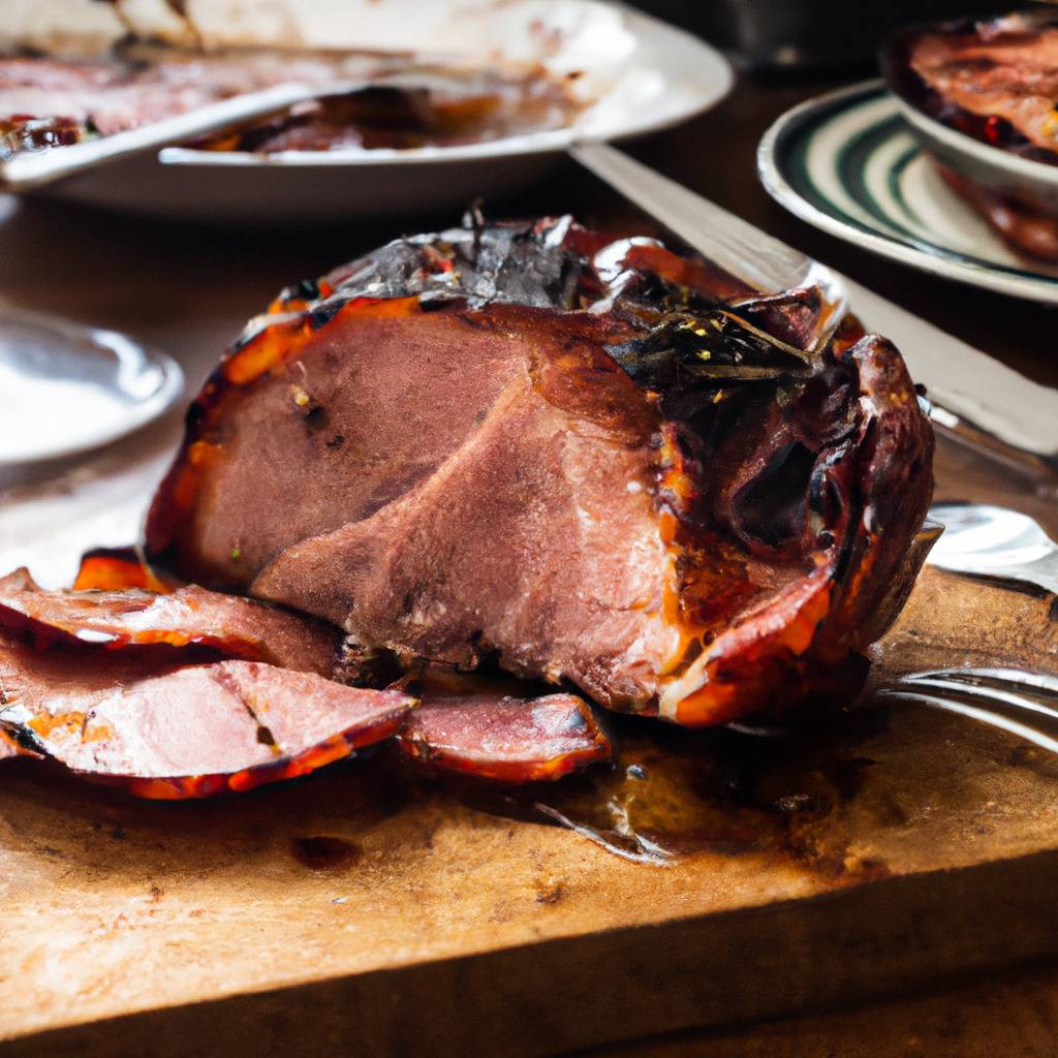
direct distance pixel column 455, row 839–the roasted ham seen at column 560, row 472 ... 0.087 m
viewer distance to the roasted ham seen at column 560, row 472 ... 0.436 m
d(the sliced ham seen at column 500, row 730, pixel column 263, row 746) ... 0.050 m
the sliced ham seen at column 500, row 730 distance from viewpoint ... 0.412 m
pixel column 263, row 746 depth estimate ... 0.400 m
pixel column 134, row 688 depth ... 0.412 m
